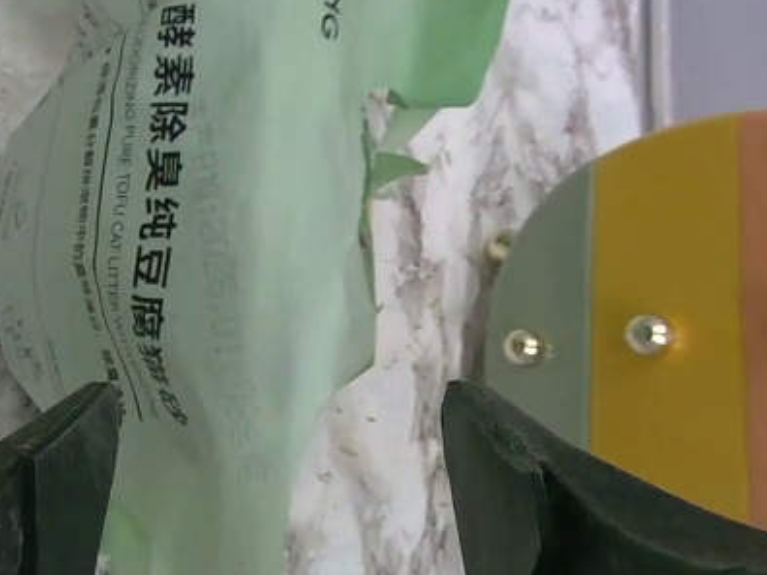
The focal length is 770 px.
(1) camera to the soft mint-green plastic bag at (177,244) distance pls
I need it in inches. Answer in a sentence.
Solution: In this image, the depth of the soft mint-green plastic bag is roughly 8 inches.
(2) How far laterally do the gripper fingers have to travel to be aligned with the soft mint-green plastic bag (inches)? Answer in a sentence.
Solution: With respect to the gripper tips, the lateral displacement of the soft mint-green plastic bag is 1 inch left.
